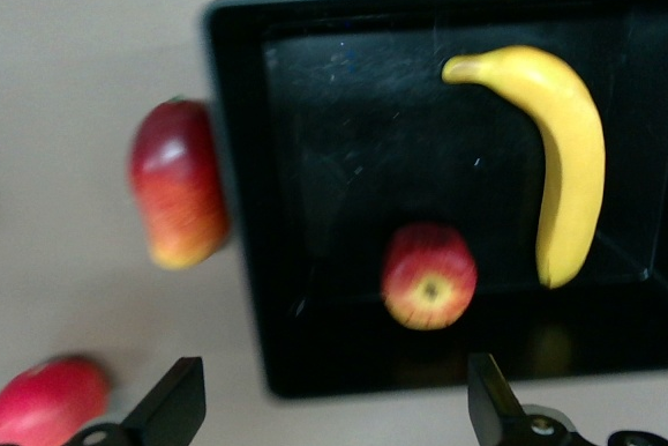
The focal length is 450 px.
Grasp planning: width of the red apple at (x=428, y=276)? ~0.065 m
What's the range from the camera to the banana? ~0.287 m
